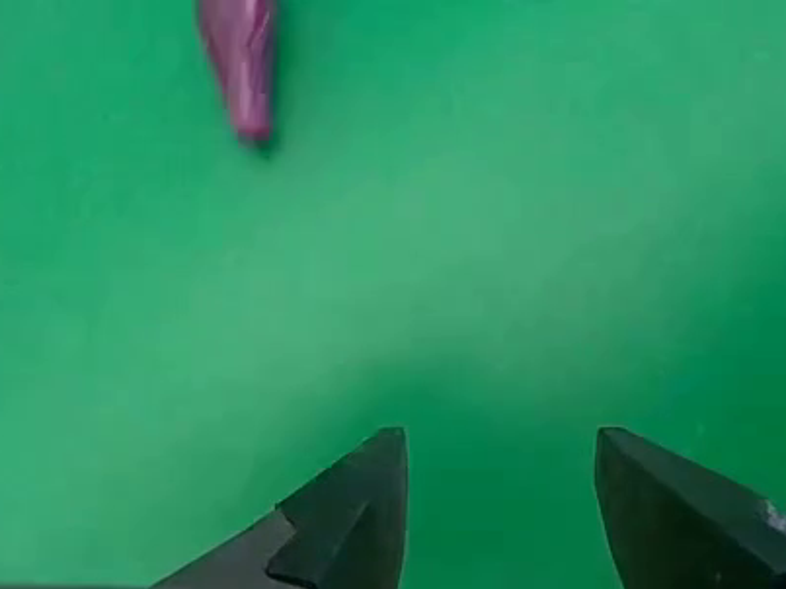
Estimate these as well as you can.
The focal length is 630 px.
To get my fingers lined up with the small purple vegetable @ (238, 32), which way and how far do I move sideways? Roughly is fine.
7 cm left.
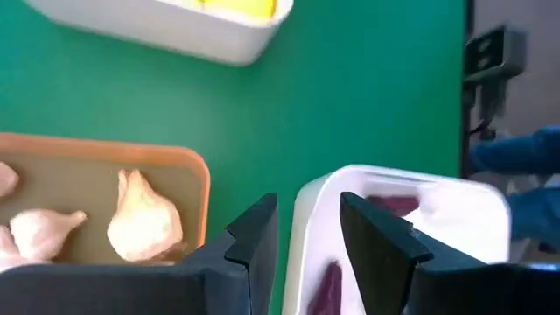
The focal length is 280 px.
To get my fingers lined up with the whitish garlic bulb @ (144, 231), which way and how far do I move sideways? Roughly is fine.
10 cm left.
